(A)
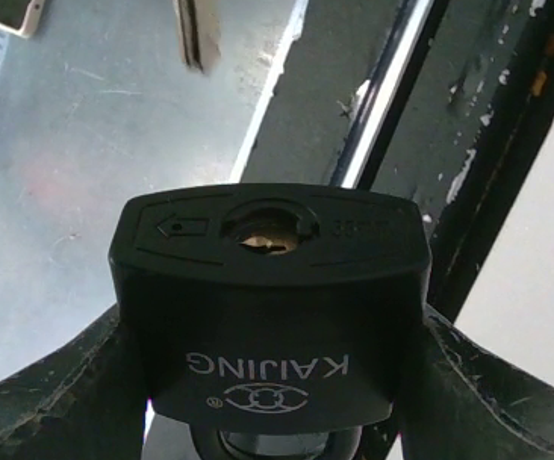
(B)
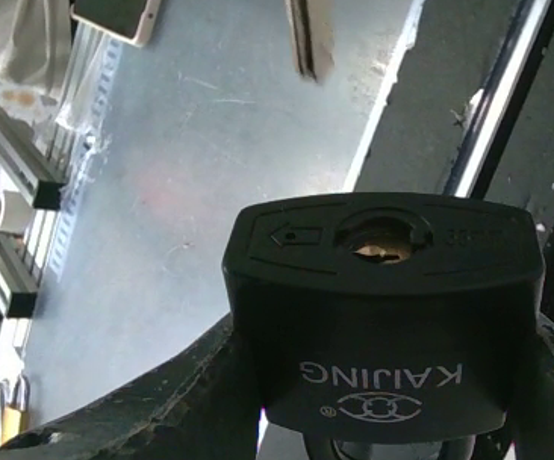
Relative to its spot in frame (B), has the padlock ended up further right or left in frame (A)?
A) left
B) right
A) left
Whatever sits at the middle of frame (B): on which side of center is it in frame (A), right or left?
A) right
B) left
B) left
